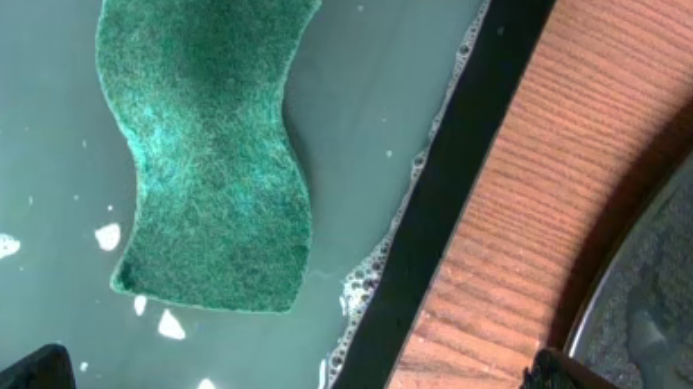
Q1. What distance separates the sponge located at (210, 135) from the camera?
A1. It's roughly 7.0 in from the lens.

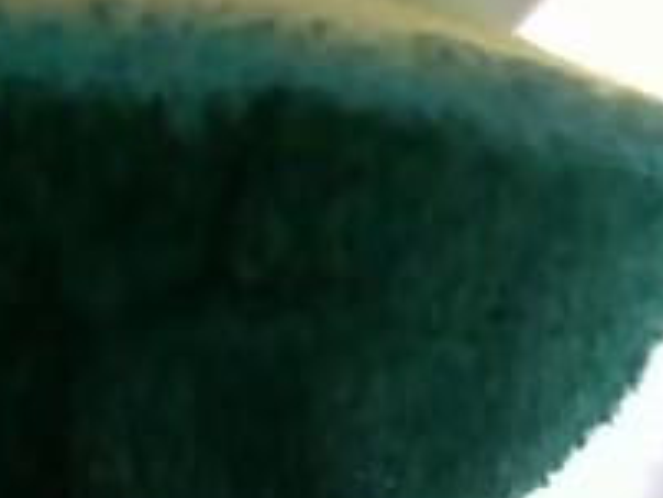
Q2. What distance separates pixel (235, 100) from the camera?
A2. It's roughly 3.3 in from the lens.

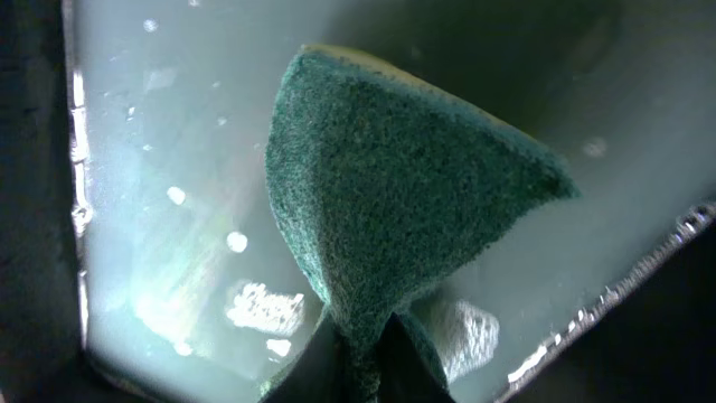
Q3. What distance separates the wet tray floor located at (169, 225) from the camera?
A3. It's roughly 5.1 in from the lens.

